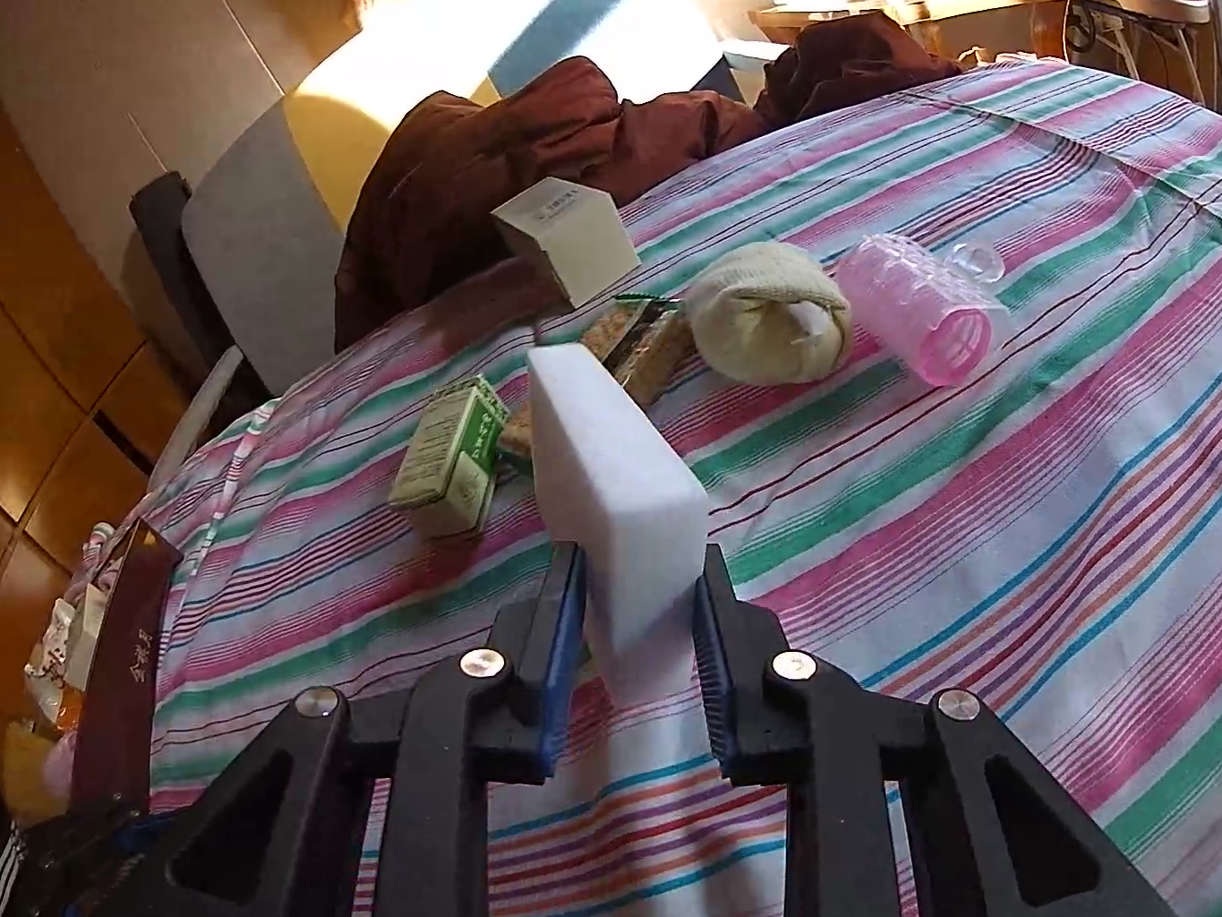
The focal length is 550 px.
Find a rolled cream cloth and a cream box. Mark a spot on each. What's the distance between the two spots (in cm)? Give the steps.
Rolled cream cloth: pixel (768, 313), depth ≈ 17.7 cm
Cream box: pixel (571, 251), depth ≈ 28.4 cm
Gap across the image ≈ 9.4 cm
Depth gap = 28.4 − 17.7 = 10.7 cm
Distance = √(gap across the image² + depth gap²) = √(9.4² + 10.7²) = 14.2 cm
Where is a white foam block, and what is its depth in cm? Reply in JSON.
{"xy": [616, 475], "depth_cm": 10.5}
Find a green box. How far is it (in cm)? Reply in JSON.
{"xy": [450, 470], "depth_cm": 20.2}
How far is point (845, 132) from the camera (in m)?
0.333
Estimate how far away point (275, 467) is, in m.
0.331
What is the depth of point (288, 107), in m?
0.735
